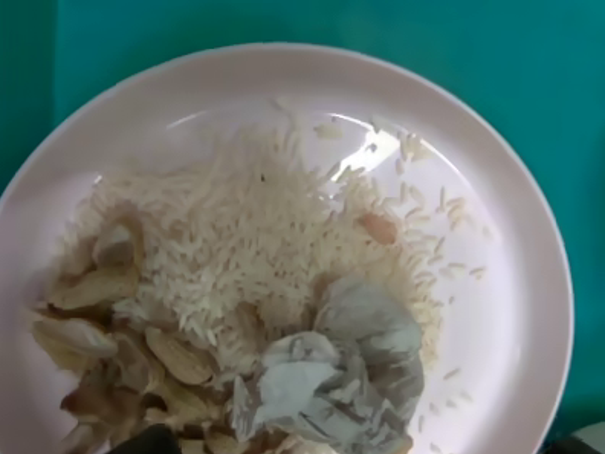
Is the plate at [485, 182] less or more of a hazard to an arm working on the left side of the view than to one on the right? less
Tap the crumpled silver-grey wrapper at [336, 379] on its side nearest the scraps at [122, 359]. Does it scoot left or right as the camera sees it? right
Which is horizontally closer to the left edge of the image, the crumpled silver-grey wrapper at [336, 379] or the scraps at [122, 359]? the scraps
